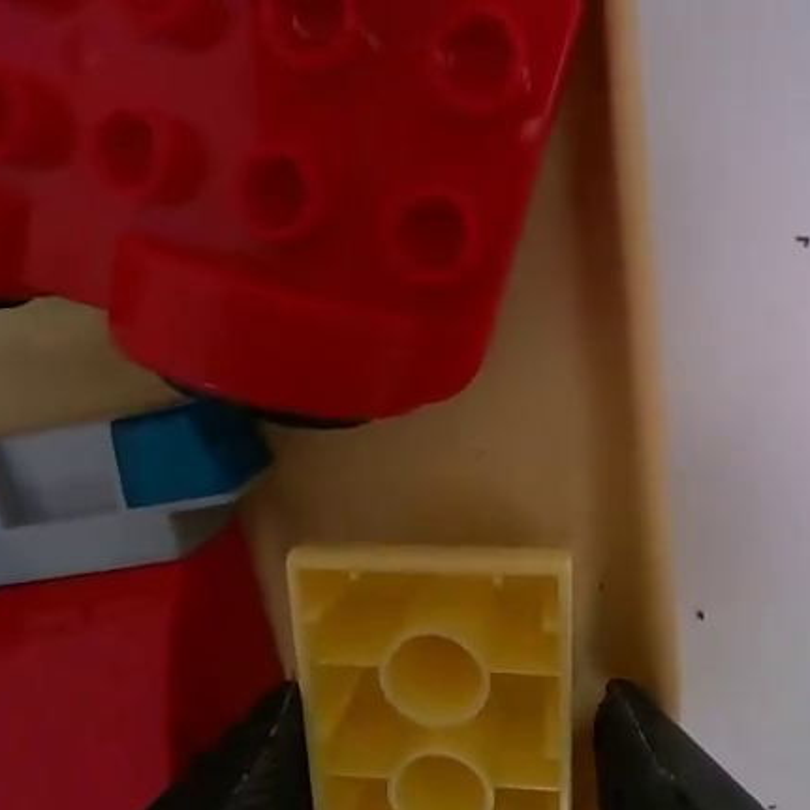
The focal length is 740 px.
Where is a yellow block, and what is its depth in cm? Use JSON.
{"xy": [529, 705], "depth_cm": 8.7}
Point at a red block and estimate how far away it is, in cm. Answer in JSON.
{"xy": [64, 698], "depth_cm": 8.8}
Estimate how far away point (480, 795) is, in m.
0.087
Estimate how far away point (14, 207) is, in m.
0.080
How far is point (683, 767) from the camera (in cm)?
6.9
